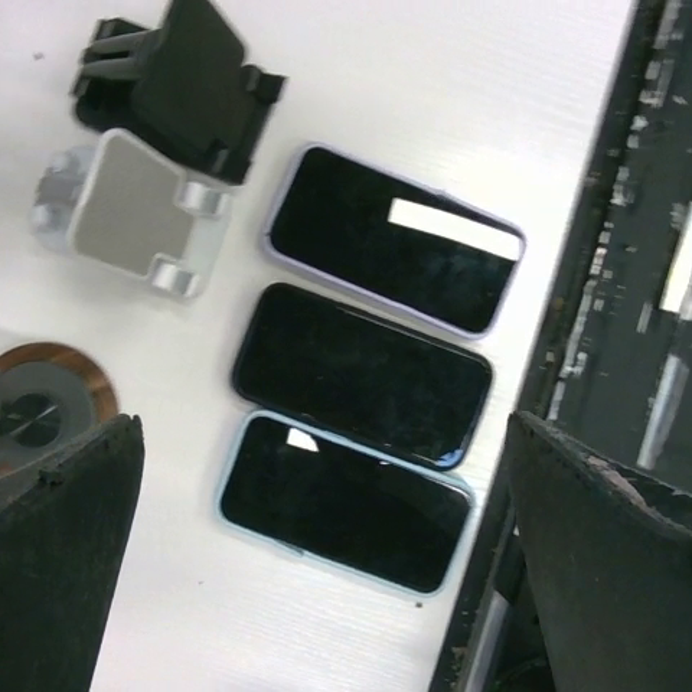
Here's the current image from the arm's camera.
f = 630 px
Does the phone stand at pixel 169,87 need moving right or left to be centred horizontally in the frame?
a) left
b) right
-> b)
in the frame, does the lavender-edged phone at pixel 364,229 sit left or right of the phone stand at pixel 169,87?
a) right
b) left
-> a)
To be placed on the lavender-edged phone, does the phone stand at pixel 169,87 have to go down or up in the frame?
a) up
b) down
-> b)
